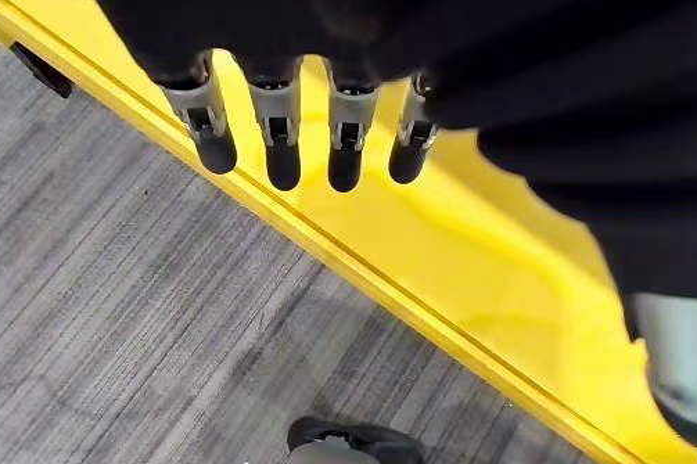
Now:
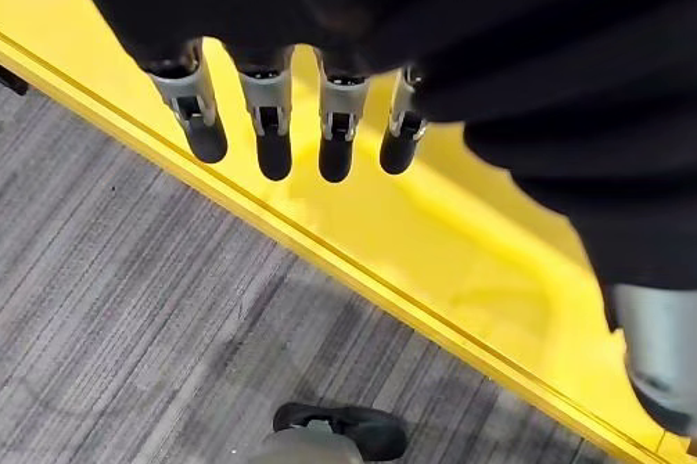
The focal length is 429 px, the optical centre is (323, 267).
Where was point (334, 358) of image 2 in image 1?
[353, 373]
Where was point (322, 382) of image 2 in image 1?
[339, 398]
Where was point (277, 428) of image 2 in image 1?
[296, 442]
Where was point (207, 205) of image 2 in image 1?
[237, 213]
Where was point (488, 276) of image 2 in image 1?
[520, 298]
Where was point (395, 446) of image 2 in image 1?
out of view
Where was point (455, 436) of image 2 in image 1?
out of view
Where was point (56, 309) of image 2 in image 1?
[80, 307]
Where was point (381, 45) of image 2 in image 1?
on the gripper
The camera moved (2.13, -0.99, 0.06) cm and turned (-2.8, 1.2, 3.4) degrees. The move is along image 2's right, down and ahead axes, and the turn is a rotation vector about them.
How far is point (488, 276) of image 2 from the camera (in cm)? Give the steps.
In image 1: (520, 298)
Lens distortion: small
With the camera's turn undone = (520, 298) rotated by (2.8, -1.2, -3.4) degrees = (510, 265)
Disparity in x = 510 - 488 = 22 px
Pixels from centre = 510 - 323 = 187 px
Depth = (focal length · move right - pixels from centre · move ahead) / disparity = (429 · 2.13 - 187 · 0.06) / 22 = (913.77 - 11.22) / 22 = 902.55 / 22 = 41.0 cm
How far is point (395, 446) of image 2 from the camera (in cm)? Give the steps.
In image 1: out of view, so can't triangulate
Depth ≈ 57.8 cm
